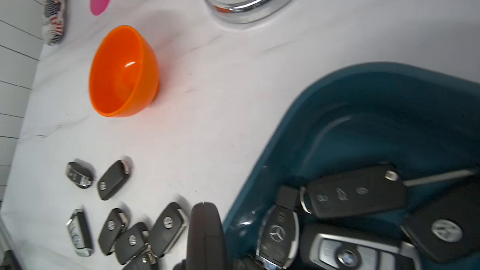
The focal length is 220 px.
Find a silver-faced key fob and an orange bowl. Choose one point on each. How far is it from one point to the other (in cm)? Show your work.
Silver-faced key fob: at (76, 225), depth ≈ 37.5 cm
Orange bowl: at (124, 69), depth ≈ 32.9 cm
Gap in the image plane ≈ 25.2 cm
Depth gap = 37.5 - 32.9 = 4.6 cm
Distance = √(gap in the image plane² + depth gap²) = √(25.2² + 4.6²) = 25.6 cm
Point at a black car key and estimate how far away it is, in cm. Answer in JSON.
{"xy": [376, 262], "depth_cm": 15.7}
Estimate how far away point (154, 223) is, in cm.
30.0
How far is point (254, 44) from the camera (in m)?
0.247
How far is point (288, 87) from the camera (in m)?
0.222
